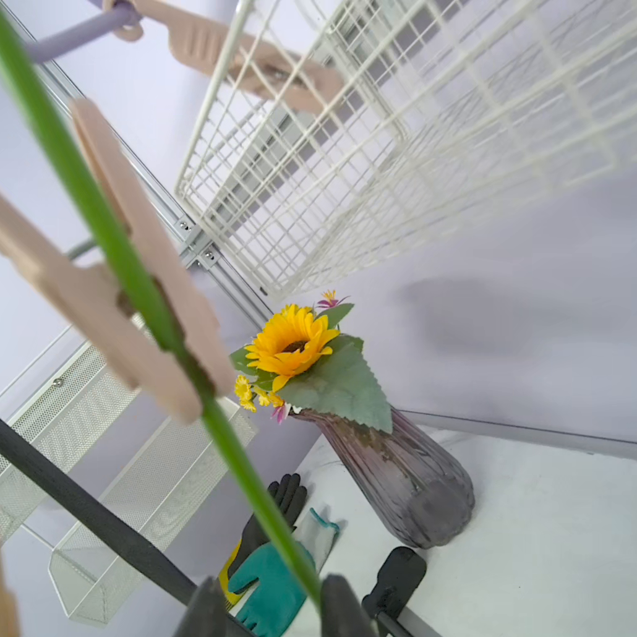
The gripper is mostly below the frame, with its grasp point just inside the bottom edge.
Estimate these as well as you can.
Fingertips to the purple vase located at x=388, y=462, what's the distance? Answer in a sentence. The gap between the jaw tips and the purple vase located at x=388, y=462 is about 0.336 meters.
